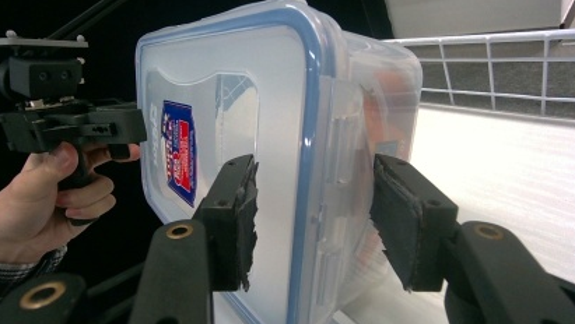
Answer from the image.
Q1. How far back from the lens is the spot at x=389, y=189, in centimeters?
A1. It's 8.7 centimeters away.

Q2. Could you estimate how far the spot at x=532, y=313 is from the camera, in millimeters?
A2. Maybe 47 millimeters.

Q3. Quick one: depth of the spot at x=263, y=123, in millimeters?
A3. Its depth is about 106 millimeters.

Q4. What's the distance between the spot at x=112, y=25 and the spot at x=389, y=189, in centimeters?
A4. Estimated: 120.1 centimeters.

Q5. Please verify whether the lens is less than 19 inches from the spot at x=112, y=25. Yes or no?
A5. No.

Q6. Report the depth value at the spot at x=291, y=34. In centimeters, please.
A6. Close to 8.5 centimeters.

